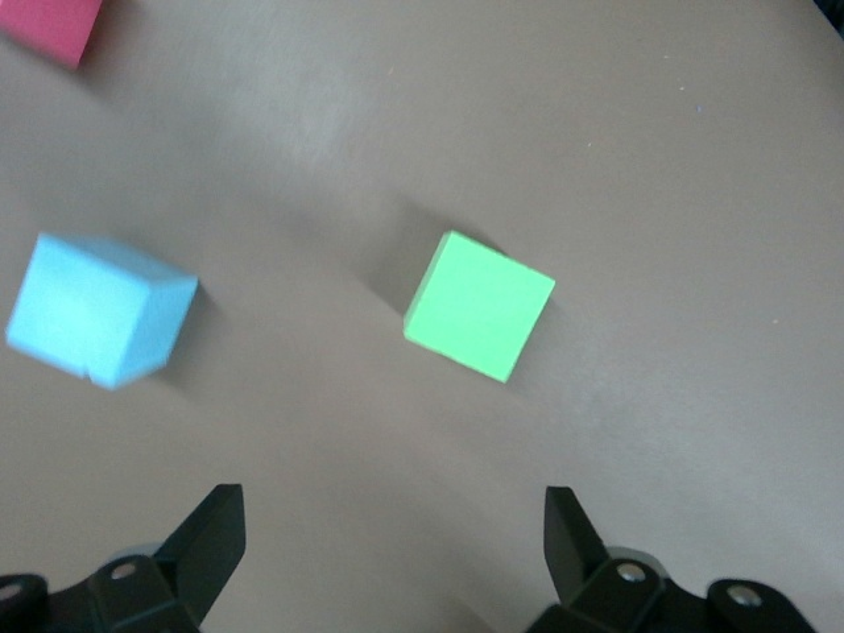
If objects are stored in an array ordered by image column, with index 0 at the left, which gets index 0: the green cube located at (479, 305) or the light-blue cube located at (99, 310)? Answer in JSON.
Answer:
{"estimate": "the light-blue cube"}
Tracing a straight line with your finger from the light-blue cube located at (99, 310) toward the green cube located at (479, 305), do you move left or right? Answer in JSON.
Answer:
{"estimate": "right"}
